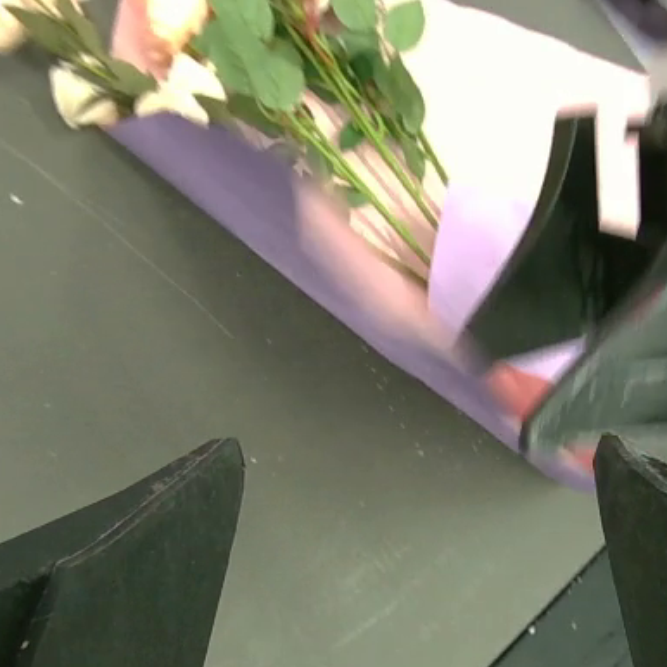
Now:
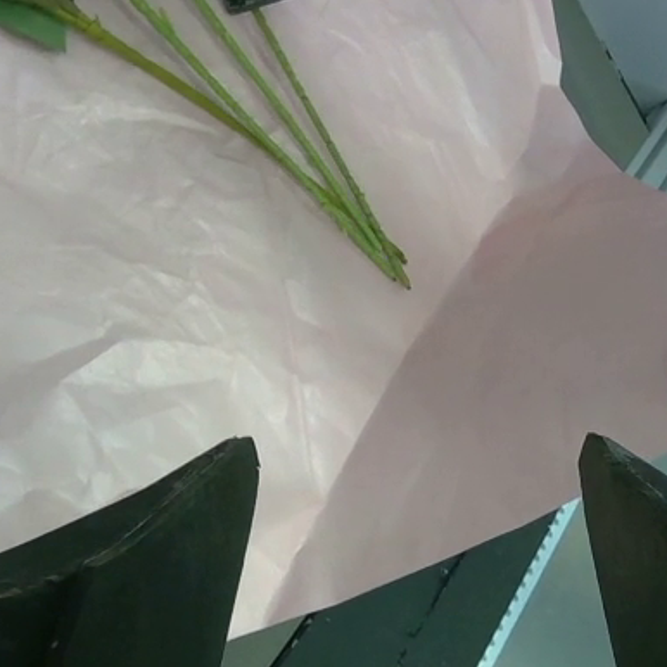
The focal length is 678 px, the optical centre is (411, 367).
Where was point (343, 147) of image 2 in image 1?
hidden
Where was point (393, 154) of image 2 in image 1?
hidden
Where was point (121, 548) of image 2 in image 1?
on the gripper
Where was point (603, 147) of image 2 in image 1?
out of view
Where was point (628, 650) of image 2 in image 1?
on the gripper
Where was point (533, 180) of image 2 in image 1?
out of view
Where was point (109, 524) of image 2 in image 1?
on the gripper
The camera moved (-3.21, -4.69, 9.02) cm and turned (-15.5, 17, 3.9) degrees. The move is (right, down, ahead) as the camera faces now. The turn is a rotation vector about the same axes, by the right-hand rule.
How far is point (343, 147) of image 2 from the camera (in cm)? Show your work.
In image 1: hidden, so can't triangulate
Estimated depth ~ 40.5 cm
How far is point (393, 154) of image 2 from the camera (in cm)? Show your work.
In image 1: hidden, so can't triangulate
Estimated depth ~ 42.9 cm
